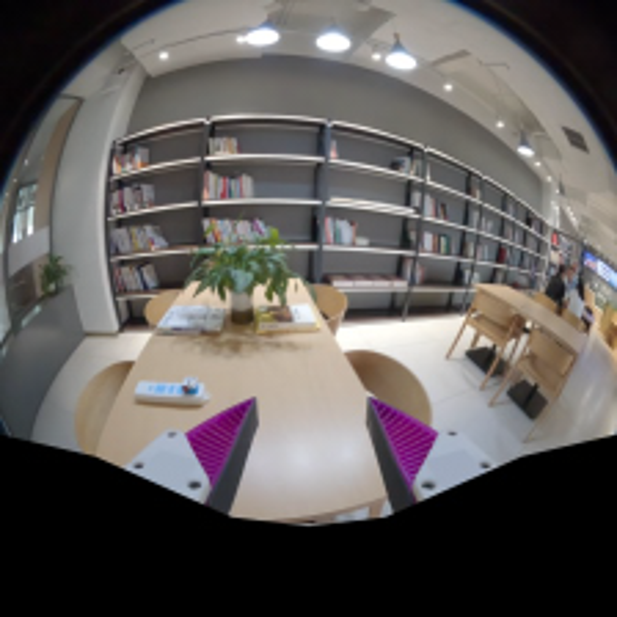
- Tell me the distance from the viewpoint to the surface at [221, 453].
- Approximately 0.3 ft.
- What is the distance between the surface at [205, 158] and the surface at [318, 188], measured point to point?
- ~3.6 ft
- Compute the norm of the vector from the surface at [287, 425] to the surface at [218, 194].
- About 6.6 ft, straight-line.
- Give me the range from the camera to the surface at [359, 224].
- Roughly 7.9 ft.
